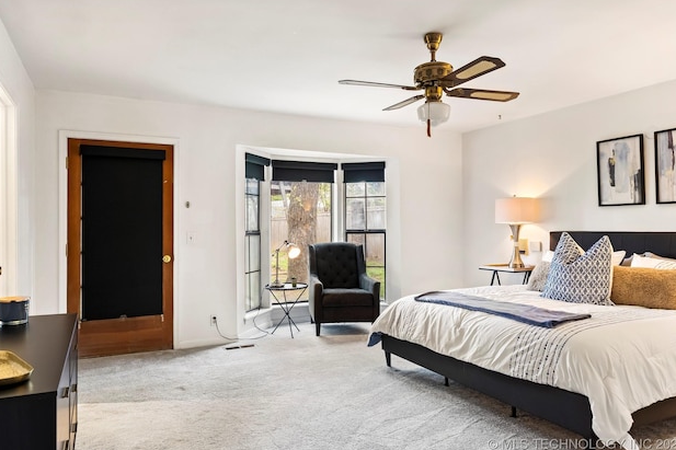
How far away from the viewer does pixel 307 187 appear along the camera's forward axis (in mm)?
6432

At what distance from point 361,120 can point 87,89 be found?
289 centimetres

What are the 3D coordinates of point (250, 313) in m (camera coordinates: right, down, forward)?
(-1.03, 1.05, 5.67)

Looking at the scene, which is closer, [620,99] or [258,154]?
[620,99]

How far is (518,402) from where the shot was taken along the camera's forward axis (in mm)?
2824

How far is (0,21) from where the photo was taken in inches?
113

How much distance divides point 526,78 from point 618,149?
1.30 metres

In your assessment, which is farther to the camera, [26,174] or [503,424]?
[26,174]

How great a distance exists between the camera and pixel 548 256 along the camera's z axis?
15.3 feet

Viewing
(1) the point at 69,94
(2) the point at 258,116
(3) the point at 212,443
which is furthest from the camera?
(2) the point at 258,116

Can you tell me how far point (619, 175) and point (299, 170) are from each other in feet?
11.8

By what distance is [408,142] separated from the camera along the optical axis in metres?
6.16

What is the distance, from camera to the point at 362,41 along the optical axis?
3.23 metres

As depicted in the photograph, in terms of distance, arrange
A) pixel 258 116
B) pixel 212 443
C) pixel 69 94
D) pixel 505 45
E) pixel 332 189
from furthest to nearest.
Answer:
pixel 332 189
pixel 258 116
pixel 69 94
pixel 505 45
pixel 212 443

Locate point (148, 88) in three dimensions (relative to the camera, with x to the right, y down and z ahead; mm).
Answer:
(-1698, -1227, 4303)

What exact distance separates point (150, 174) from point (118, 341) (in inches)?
64.8

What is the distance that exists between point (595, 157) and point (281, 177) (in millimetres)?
3574

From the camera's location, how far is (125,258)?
4639 mm

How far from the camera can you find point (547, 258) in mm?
4617

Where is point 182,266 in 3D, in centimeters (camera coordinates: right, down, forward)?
(-157, 42, 484)

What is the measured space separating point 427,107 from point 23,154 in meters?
3.10

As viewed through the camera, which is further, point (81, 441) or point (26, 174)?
point (26, 174)

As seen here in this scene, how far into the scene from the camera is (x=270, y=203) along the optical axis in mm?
6092
